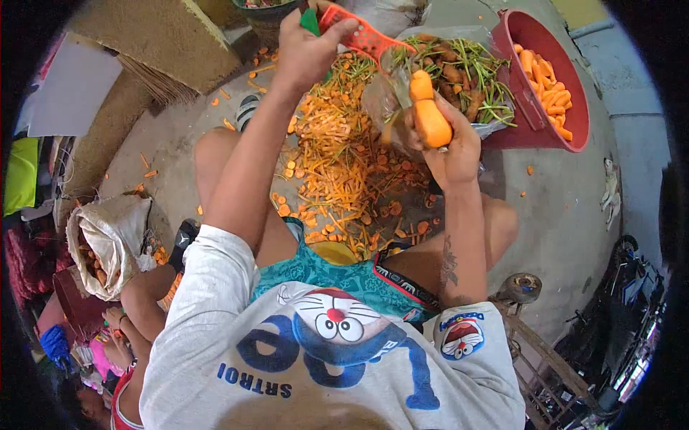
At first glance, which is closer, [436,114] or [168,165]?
[436,114]

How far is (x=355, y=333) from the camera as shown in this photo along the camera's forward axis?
0.821ft

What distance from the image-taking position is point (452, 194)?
0.892 ft

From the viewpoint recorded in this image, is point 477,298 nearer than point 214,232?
No

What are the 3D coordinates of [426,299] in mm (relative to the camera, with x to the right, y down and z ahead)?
(169, 160, 392)

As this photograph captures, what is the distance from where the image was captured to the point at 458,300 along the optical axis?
12.19 inches

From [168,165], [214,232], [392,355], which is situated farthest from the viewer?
[168,165]

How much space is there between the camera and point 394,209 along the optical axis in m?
0.843

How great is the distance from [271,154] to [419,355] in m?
0.302

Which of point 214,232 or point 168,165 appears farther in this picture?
point 168,165

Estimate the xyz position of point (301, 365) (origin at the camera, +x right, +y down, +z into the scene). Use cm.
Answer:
(-4.1, 15.1, 18.7)

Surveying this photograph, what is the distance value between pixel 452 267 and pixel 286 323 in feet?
0.833

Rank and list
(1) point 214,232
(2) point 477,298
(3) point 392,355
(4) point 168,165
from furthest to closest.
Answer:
(4) point 168,165, (2) point 477,298, (1) point 214,232, (3) point 392,355

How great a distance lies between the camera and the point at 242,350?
6.49 inches

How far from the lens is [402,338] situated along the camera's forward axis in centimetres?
23.8

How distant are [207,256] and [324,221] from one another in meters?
0.620

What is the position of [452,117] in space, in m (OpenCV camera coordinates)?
(0.131, -0.119, 0.217)

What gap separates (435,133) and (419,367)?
0.269m

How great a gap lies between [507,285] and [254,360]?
121.3 cm

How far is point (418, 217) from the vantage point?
2.817 ft

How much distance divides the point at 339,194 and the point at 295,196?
0.543 feet

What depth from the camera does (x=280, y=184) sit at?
81.1cm

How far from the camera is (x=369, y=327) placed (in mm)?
258
